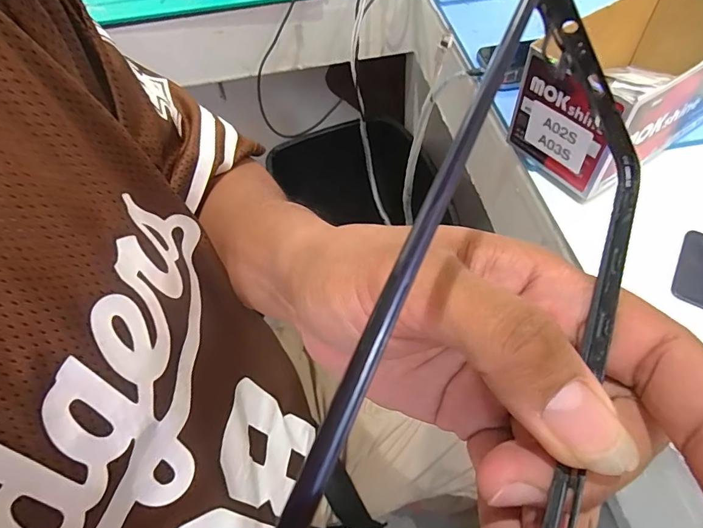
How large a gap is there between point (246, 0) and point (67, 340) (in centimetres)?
63.2

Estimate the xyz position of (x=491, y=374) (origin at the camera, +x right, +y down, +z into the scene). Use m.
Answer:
(0.034, 0.027, 0.104)

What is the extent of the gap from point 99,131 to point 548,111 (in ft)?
1.036

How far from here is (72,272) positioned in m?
0.171

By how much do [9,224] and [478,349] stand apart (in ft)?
0.537

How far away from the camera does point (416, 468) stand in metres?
0.499

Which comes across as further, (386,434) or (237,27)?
(237,27)

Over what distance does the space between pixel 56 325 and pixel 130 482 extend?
0.276ft

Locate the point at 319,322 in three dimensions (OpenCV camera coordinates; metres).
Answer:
(-0.010, 0.019, 0.142)

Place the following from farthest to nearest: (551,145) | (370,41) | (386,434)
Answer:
(370,41), (386,434), (551,145)

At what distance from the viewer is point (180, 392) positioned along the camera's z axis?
213 mm

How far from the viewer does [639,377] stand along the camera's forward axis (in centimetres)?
11.2

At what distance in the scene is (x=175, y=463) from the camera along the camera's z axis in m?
0.218

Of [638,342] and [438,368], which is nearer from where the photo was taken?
[638,342]

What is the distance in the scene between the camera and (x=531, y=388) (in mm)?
101

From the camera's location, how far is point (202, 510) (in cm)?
24.1

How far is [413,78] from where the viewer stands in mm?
753

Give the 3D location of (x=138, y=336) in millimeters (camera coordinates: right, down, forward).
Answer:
(-90, 31, 191)

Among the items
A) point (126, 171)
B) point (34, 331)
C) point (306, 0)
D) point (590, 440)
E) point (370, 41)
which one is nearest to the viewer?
point (590, 440)

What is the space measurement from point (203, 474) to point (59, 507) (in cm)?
7.4

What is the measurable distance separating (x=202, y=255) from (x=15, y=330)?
0.110 m

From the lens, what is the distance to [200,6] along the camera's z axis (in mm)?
641

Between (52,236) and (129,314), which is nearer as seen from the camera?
(52,236)
